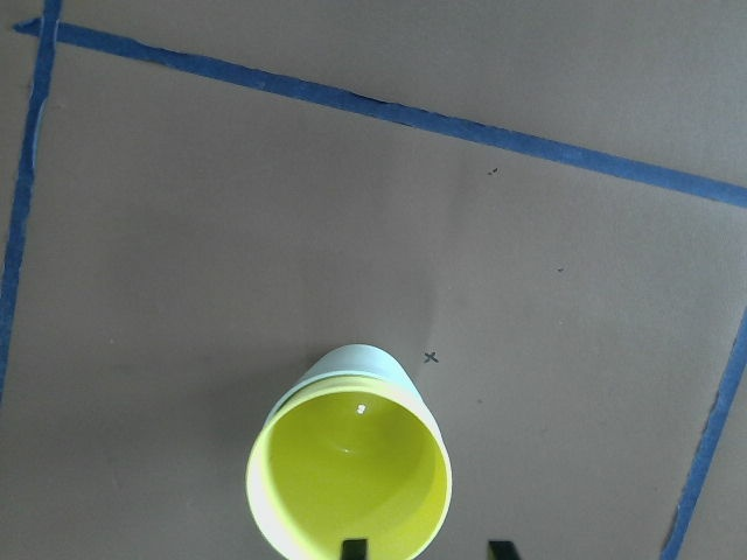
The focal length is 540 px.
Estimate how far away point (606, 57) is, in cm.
27.5
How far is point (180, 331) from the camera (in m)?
0.30
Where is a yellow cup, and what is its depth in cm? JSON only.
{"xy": [348, 457], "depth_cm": 28.6}
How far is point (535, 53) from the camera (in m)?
0.28
